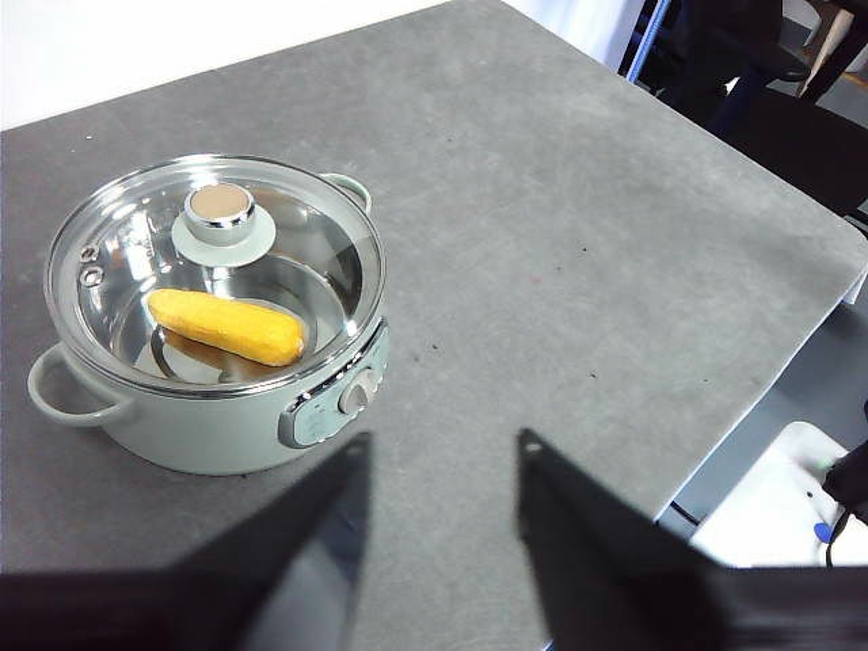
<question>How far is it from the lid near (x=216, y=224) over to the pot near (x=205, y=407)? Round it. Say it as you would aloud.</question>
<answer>twelve centimetres</answer>
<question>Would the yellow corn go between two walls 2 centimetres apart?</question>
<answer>no</answer>
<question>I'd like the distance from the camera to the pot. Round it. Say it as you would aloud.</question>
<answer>forty centimetres</answer>
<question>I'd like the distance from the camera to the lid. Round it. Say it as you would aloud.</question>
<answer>forty-one centimetres</answer>
